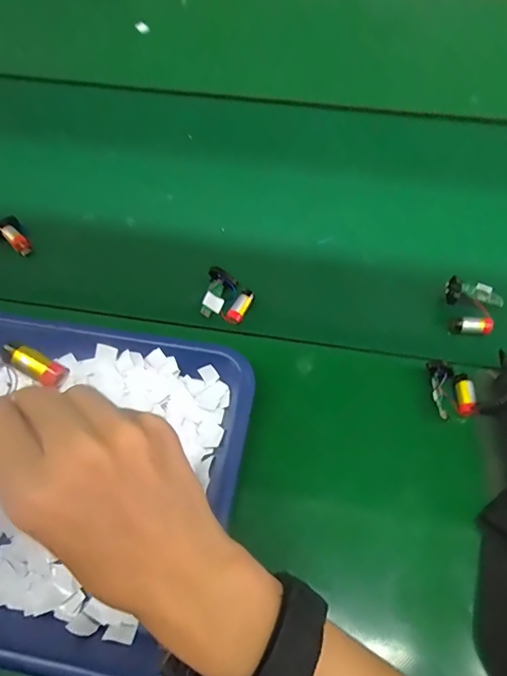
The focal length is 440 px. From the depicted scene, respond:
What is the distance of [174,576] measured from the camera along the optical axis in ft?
0.612

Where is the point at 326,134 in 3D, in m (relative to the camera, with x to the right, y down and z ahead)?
(0.126, -0.351, 0.752)

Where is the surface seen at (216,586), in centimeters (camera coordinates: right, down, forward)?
(-1.6, 11.0, 19.3)

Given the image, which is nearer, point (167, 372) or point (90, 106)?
point (167, 372)

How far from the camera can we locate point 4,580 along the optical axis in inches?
12.59

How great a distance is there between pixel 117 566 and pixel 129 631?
16.9 cm

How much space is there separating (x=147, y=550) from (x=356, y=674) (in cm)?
11.4

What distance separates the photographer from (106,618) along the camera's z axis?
310 millimetres

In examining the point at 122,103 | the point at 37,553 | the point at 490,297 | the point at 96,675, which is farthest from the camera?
the point at 122,103

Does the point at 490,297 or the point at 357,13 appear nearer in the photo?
the point at 490,297

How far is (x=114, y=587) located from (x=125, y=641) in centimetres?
15.3

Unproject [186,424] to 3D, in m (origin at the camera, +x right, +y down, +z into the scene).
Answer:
(-0.058, 0.075, 0.378)

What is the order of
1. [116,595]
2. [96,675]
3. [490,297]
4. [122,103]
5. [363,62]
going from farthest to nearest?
[363,62] → [122,103] → [490,297] → [96,675] → [116,595]

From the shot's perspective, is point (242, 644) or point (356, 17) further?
point (356, 17)

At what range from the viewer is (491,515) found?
34.1cm

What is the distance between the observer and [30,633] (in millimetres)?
297

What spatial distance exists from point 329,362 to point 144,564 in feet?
0.895

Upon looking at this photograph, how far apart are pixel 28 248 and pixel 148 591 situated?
42.5 cm

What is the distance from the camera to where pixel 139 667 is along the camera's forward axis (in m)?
0.275

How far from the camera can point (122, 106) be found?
0.667m

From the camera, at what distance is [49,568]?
0.322 meters

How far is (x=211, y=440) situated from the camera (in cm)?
37.0

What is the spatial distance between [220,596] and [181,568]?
0.023 metres
